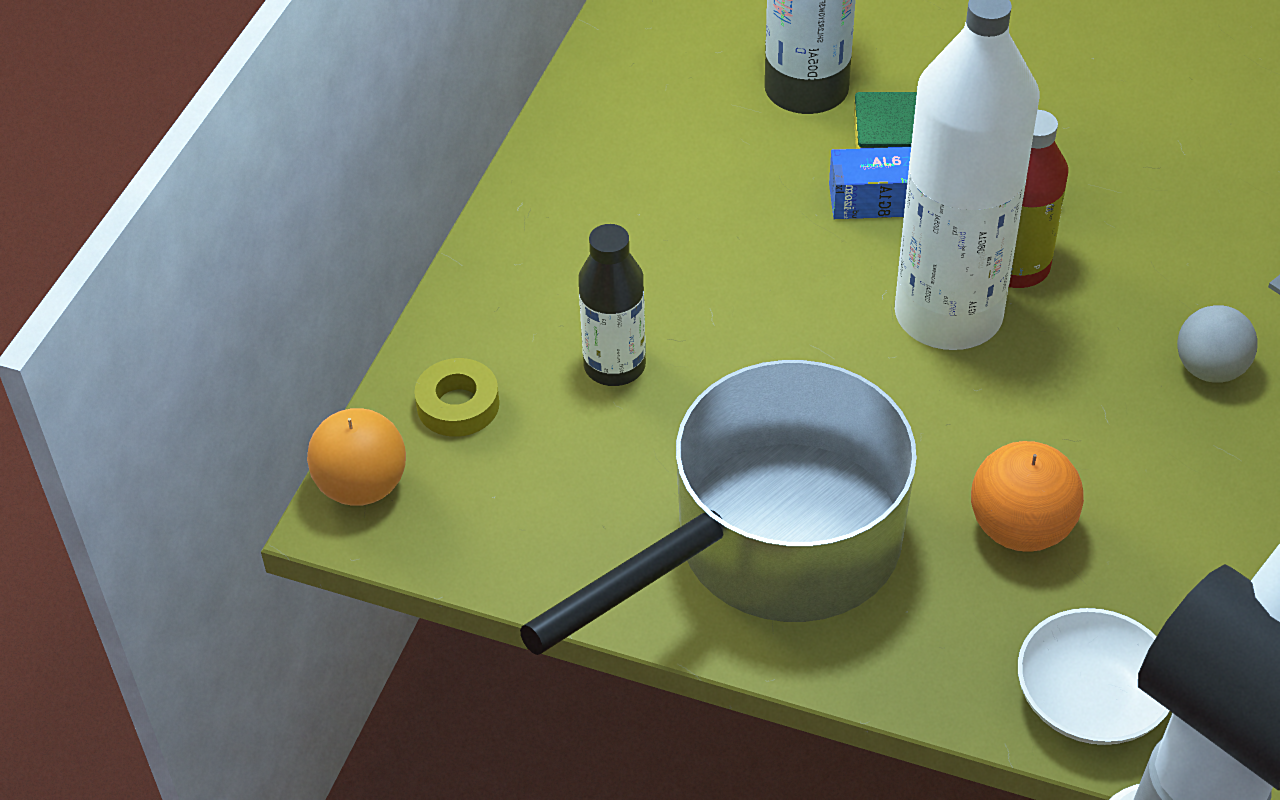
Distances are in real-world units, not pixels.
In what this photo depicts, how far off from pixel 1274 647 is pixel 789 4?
1.019 metres

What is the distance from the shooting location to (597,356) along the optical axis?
5.340ft

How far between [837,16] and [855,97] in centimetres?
8.2

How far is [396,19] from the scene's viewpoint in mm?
1945

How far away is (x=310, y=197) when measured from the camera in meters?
1.860

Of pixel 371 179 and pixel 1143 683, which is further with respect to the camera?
pixel 371 179

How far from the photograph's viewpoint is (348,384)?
2.057 meters

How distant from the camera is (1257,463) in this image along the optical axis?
158.6 centimetres

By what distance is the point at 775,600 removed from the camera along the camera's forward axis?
148.1 centimetres

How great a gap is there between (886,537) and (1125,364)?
30.9cm

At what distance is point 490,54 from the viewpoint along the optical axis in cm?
220.7

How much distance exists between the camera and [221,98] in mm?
1651

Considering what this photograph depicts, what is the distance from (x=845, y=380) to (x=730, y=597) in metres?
0.181

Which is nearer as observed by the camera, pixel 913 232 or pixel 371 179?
pixel 913 232

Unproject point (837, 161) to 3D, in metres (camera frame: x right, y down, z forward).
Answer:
(0.166, -0.200, 1.753)

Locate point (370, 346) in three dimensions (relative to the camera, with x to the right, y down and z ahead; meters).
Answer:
(-0.269, -0.053, 2.088)

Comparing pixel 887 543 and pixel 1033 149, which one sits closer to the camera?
pixel 887 543

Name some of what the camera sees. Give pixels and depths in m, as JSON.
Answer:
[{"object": "bowl", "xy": [1089, 676], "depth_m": 1.460}, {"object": "ball", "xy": [1217, 343], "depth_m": 1.596}]
